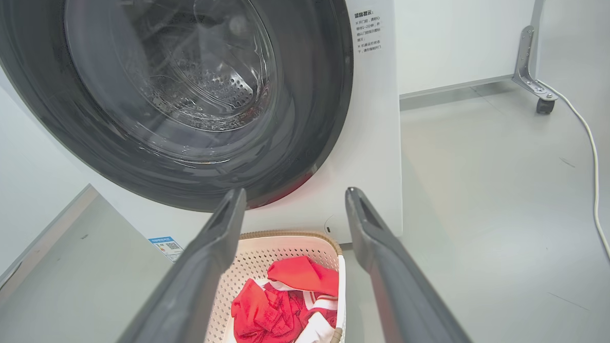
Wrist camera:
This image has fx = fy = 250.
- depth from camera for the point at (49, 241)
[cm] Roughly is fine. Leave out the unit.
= 102
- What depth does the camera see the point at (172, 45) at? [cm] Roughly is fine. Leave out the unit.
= 39
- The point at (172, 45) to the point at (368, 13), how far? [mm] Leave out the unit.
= 289
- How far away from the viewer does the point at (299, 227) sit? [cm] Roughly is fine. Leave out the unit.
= 56
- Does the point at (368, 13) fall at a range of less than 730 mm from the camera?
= Yes.
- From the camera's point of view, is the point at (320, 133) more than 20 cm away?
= Yes.
